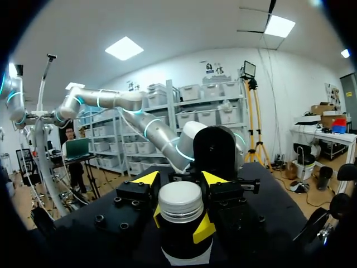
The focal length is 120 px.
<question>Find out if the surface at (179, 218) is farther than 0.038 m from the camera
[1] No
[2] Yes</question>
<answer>2</answer>
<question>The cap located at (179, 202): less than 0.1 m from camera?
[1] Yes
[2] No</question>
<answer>1</answer>
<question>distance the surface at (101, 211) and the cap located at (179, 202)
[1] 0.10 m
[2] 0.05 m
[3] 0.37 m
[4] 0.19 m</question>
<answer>3</answer>
